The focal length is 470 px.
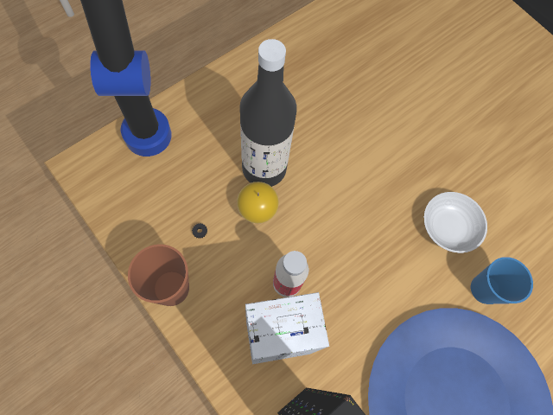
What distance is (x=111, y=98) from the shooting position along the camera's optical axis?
1.762 metres

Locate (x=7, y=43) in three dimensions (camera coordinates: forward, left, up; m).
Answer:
(1.823, 1.053, 0.641)

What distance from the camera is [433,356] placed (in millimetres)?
696

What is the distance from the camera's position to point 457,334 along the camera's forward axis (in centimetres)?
70.3

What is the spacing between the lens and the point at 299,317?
524mm

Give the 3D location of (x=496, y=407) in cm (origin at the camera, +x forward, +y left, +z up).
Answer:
(67.6, -31.9, -29.0)

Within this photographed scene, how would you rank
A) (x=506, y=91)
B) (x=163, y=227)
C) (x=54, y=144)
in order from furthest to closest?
1. (x=54, y=144)
2. (x=506, y=91)
3. (x=163, y=227)

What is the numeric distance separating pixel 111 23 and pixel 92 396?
3.995 ft

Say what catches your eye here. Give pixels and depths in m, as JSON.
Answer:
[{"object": "box", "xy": [286, 328], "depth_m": 0.519}, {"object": "bottle", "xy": [267, 118], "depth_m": 0.589}, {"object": "cup", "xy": [159, 275], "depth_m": 0.709}]

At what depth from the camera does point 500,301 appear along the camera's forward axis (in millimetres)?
667

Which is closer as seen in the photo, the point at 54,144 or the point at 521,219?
the point at 521,219

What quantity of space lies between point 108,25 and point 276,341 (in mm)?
416

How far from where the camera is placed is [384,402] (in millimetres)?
662

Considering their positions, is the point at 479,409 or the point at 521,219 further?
the point at 521,219

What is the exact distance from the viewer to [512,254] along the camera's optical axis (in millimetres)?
762

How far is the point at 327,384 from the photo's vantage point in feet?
2.225

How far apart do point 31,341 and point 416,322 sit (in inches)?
49.36

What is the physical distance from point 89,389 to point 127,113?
106.0 centimetres
